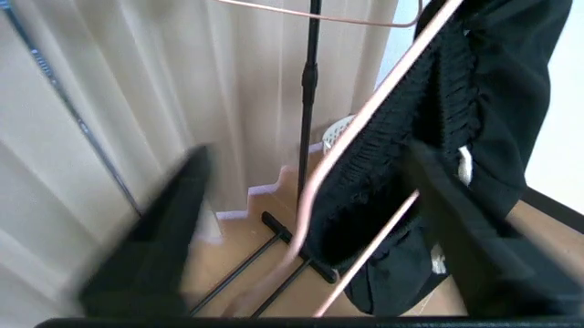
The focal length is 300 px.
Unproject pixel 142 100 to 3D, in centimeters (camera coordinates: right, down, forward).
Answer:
(-32.6, -14.1, 66.5)

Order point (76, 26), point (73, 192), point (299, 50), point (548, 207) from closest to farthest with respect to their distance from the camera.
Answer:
1. point (76, 26)
2. point (73, 192)
3. point (299, 50)
4. point (548, 207)

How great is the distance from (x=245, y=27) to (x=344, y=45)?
1.467 feet

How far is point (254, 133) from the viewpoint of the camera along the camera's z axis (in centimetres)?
106.2

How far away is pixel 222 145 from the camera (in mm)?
980

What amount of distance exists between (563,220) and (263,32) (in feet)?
4.716

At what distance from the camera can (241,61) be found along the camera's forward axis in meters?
0.822

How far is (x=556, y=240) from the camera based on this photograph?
1210 mm

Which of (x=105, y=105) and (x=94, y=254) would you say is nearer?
(x=105, y=105)

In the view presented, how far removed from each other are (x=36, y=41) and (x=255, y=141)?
67.9 cm

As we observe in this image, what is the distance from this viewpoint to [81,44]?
0.539 meters

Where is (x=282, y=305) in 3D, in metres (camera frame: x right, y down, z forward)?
(-0.022, 0.518, 1.080)

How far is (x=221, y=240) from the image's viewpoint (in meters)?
1.239

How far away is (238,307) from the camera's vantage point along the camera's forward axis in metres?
1.064

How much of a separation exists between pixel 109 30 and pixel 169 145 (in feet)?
1.005

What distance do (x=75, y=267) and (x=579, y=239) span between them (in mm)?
1812

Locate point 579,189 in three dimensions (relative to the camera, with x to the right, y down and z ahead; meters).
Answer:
(1.142, 0.104, 1.157)

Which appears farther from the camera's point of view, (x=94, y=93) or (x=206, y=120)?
(x=206, y=120)

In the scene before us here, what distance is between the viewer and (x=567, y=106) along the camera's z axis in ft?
3.492

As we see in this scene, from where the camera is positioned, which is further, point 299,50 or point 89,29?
point 299,50

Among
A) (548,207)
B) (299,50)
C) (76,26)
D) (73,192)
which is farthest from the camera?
(548,207)

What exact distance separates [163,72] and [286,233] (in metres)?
0.806

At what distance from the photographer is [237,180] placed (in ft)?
3.793
